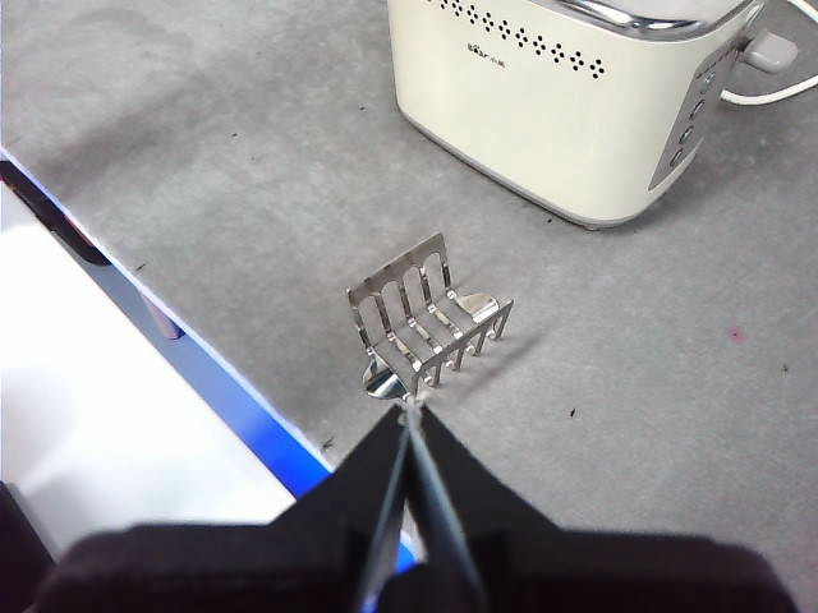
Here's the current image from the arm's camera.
**Question:** Counting sideways only, which of the toaster or the grey lever sits farther from the left side of the frame?
**Answer:** the grey lever

**Question:** Where would you grab the toaster, its right or left side, to pull it in toward the middle of the image?
**Answer:** left

